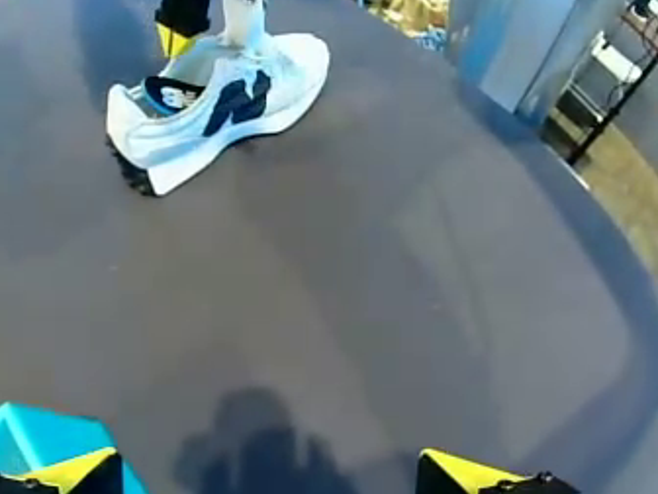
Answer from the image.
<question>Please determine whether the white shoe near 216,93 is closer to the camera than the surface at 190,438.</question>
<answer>Nope</answer>
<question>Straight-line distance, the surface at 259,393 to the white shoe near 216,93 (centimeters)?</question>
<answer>~28.3 centimeters</answer>
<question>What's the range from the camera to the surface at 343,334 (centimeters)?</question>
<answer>~37.3 centimeters</answer>
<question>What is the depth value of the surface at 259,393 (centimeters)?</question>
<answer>~33.9 centimeters</answer>
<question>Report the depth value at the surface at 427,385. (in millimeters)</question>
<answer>~361 millimeters</answer>
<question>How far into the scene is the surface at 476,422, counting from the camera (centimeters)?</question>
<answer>~35.0 centimeters</answer>
